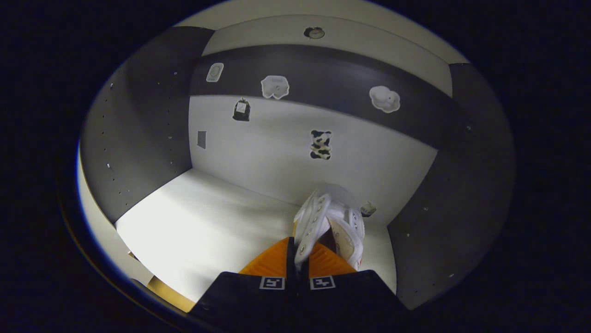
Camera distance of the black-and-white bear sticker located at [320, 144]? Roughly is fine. 9 inches
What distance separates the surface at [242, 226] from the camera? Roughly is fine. 8 inches
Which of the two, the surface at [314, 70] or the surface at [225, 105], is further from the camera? the surface at [225, 105]
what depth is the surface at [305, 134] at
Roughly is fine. 8 inches
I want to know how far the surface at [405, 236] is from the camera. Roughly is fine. 7 inches
